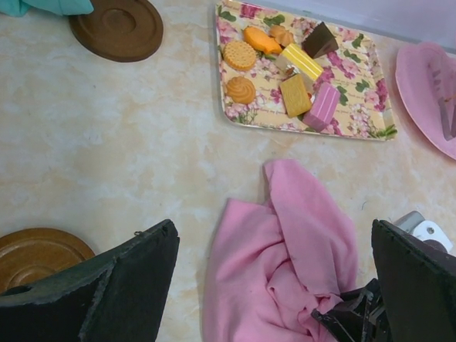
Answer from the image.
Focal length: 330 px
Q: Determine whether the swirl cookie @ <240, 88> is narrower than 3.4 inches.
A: Yes.
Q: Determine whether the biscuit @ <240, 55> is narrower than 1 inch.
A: No.
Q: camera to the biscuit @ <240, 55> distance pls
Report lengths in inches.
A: 18.4 inches.
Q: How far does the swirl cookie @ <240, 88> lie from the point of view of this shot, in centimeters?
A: 45.0 centimeters.
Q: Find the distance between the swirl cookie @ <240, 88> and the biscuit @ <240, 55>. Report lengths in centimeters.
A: 5.4 centimeters.
